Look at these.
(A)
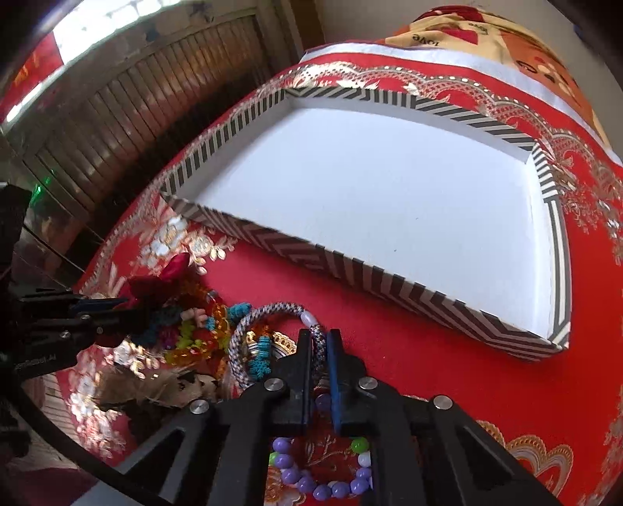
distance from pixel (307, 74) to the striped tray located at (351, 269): 41.2 cm
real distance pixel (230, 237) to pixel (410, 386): 16.7 cm
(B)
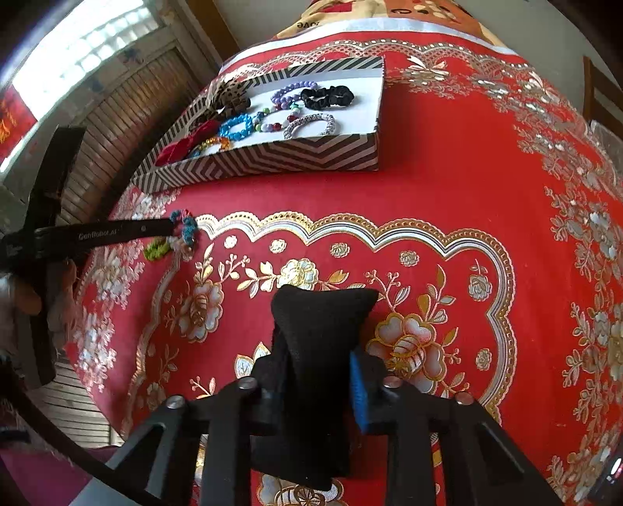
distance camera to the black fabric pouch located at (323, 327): 10.4 cm
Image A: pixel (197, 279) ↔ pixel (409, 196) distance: 17.8 cm
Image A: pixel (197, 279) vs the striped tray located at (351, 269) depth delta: 5.5 cm
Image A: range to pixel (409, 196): 16.8 cm
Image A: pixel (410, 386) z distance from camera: 11.3 cm
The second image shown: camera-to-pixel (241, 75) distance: 36.7 cm
